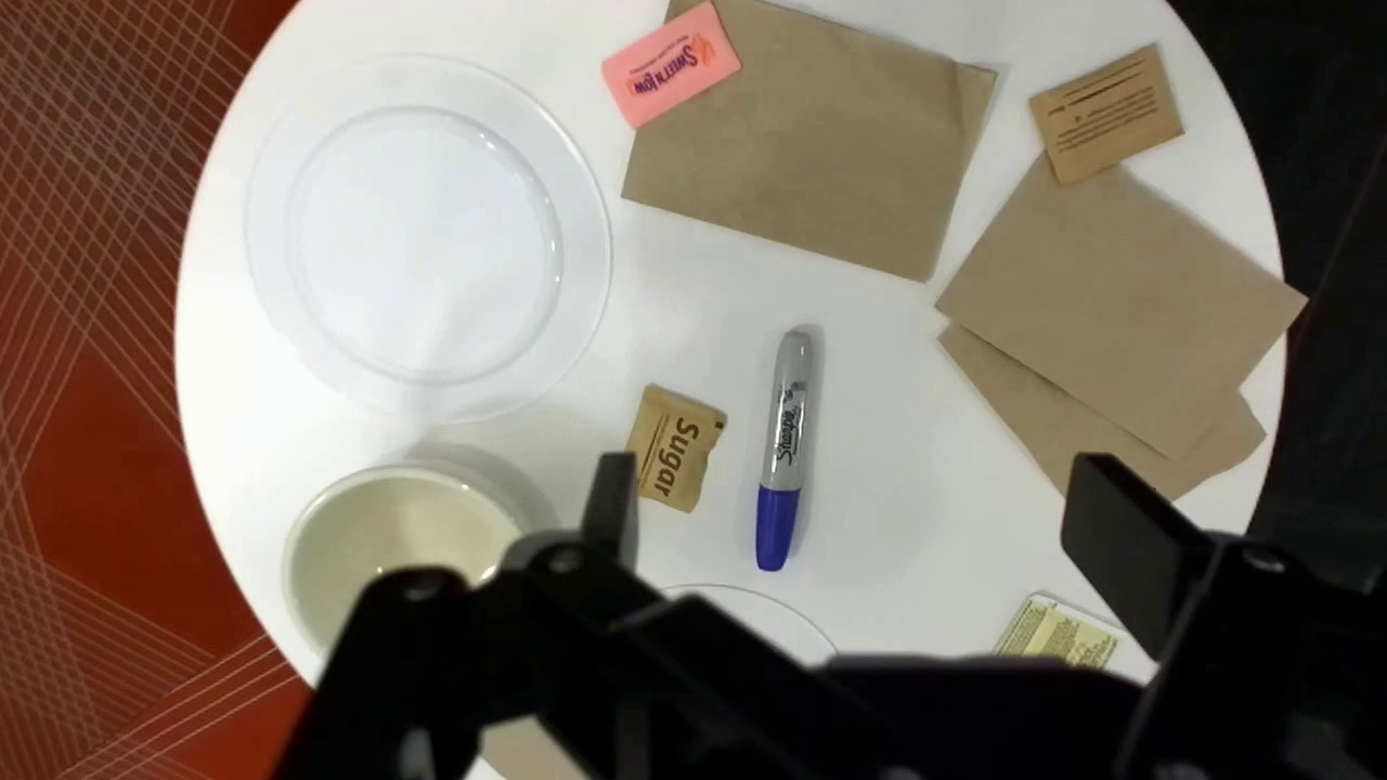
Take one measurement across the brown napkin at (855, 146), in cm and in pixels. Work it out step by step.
Actual size: about 13.7 cm
Endpoints: (690, 99), (961, 176)
Size in the image = sqrt((961 - 690)^2 + (176 - 99)^2) = 282 px
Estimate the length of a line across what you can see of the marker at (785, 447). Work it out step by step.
Actual size: about 13.2 cm
Endpoints: (770, 569), (801, 332)
Size in the image = sqrt((801 - 770)^2 + (569 - 332)^2) = 239 px
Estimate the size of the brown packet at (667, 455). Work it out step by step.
Actual size: about 6.0 cm
Endpoints: (652, 498), (687, 399)
Size in the image = sqrt((687 - 652)^2 + (498 - 399)^2) = 105 px
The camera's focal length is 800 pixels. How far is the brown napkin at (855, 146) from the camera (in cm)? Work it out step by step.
Distance from the camera = focal length * actual size / size in the image = 800 * 13.7 / 282 = 38.9 cm
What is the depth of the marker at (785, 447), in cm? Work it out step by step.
Distance from the camera = focal length * actual size / size in the image = 800 * 13.2 / 239 = 44.2 cm
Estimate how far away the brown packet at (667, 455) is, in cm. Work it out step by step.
Distance from the camera = focal length * actual size / size in the image = 800 * 6.0 / 105 = 45.7 cm
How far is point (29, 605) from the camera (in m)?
0.780
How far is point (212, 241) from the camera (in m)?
0.408
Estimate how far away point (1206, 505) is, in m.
0.442
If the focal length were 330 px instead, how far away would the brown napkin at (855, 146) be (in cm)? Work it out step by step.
Distance from the camera = focal length * actual size / size in the image = 330 * 13.7 / 282 = 16.0 cm
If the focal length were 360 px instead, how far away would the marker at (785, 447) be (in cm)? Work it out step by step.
Distance from the camera = focal length * actual size / size in the image = 360 * 13.2 / 239 = 19.9 cm
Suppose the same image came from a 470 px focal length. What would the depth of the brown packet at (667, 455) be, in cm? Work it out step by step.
Distance from the camera = focal length * actual size / size in the image = 470 * 6.0 / 105 = 26.9 cm
